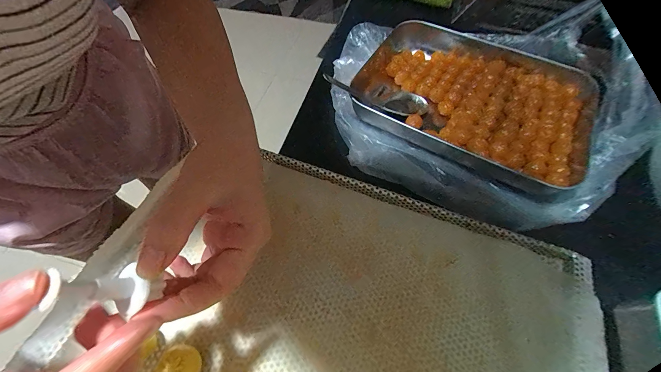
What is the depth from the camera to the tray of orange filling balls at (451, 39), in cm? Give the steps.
Edges: (350, 82), (587, 158)
Physical size parallel to the image plane ≈ 30.6 cm
Size in the image = sqrt((587 - 350)^2 + (158 - 82)^2) = 249 px
Focal length ≈ 290 px
Distance = focal length * physical size / size in the image = 290 * 30.6 / 249 = 35.6 cm
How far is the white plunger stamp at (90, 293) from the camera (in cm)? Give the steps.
Edges: (50, 283), (150, 293)
Physical size parallel to the image plane ≈ 4.7 cm
Size in the image = sqrt((150 - 50)^2 + (293 - 283)^2) = 100 px
Distance = focal length * physical size / size in the image = 290 * 4.7 / 100 = 13.6 cm
